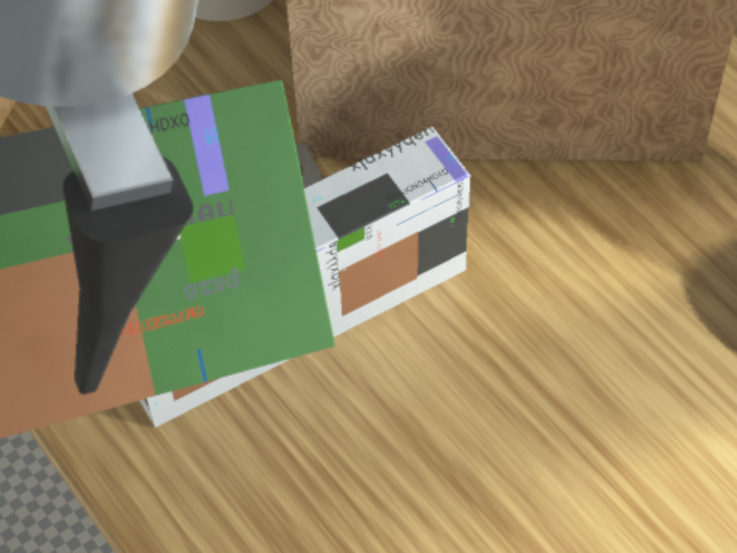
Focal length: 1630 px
<question>Does the camera see pixel <362, 88> at a greater distance than pixel <93, 57>?</question>
<answer>yes</answer>
<question>Need the closer of pixel <44, 522> and pixel <428, 476> to the camera.</question>
<answer>pixel <428, 476></answer>
<question>Depth reading at pixel <186, 166>? Roughly is fine. Say it as you would aloud.</question>
<answer>five hundred two millimetres</answer>
<question>how far is pixel <555, 17> from pixel <479, 39> in real life
Roughly is fine. Say it as you would aloud.</question>
<answer>thirty-nine millimetres</answer>
<question>how far is it pixel <428, 476> to pixel <44, 522>
Roughly is fine. Say it as you would aloud.</question>
<answer>seven hundred forty-two millimetres</answer>
<question>What depth does the camera see pixel <479, 39> at? Roughly is fine. Say it as you would aloud.</question>
<answer>eight hundred fifteen millimetres</answer>
<question>How far is pixel <555, 17> from me, looking through this camera? Roughly is fine. Say it as you would aloud.</question>
<answer>eight hundred millimetres</answer>
